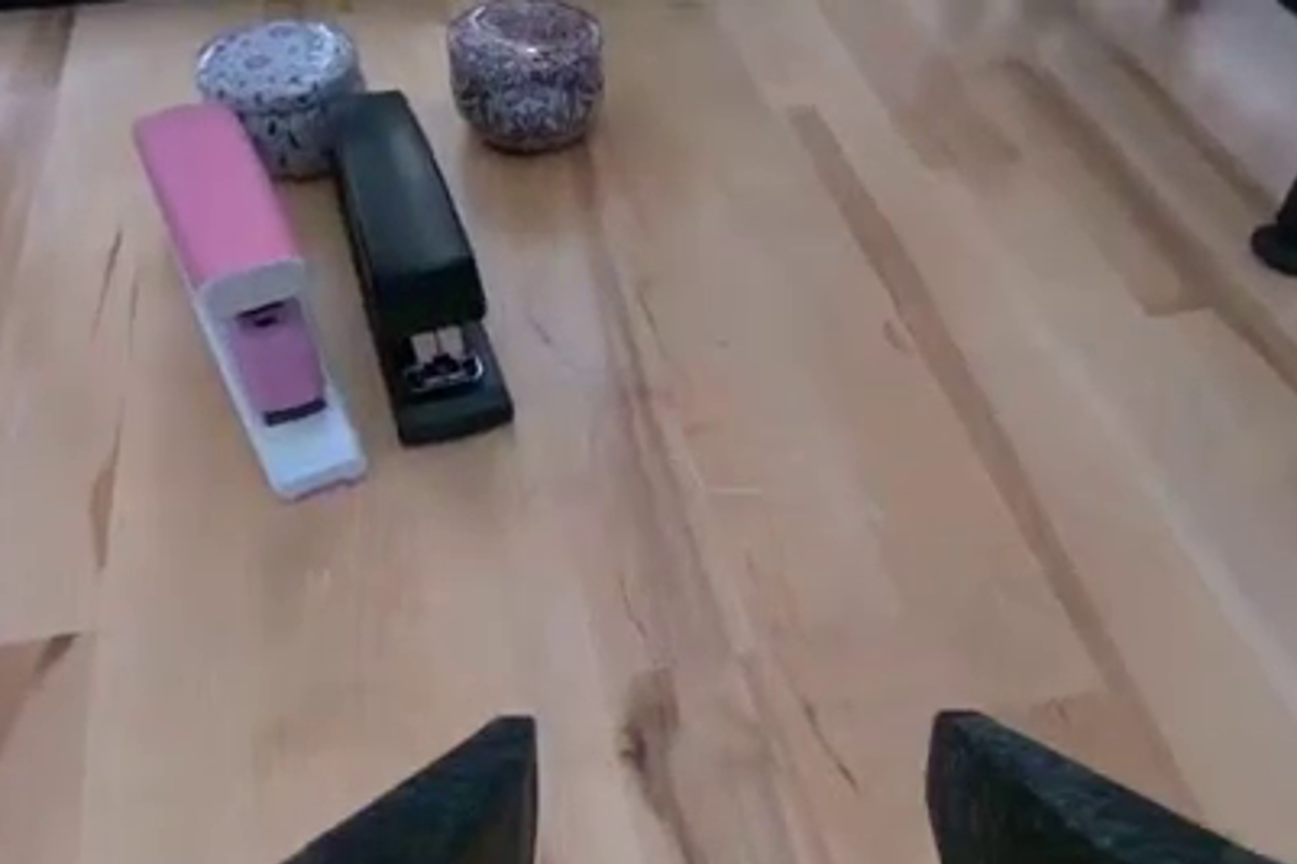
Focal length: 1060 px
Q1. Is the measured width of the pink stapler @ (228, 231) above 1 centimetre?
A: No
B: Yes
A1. B

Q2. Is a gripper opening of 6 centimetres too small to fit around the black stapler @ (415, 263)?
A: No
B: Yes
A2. A

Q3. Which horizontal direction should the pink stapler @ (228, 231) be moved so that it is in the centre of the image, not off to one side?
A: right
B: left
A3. A

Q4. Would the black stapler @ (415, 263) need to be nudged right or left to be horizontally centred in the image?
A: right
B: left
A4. A

